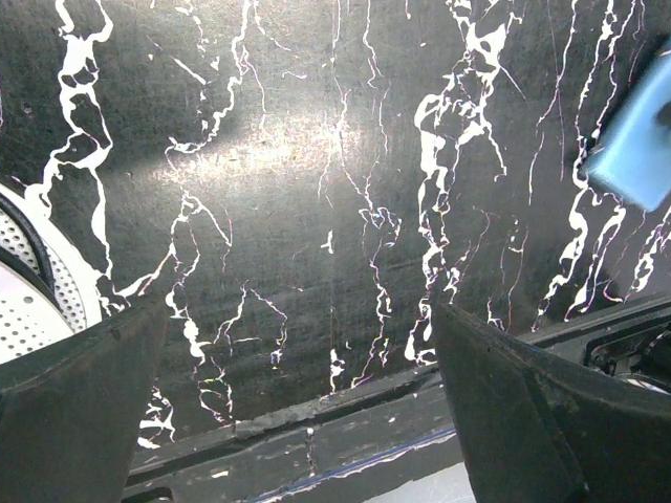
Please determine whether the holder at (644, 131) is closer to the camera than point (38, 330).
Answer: no
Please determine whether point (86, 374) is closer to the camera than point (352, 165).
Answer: yes
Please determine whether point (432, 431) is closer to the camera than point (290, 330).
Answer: no
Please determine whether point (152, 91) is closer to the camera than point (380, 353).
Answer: yes
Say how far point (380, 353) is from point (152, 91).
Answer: My estimate is 24.2 cm.
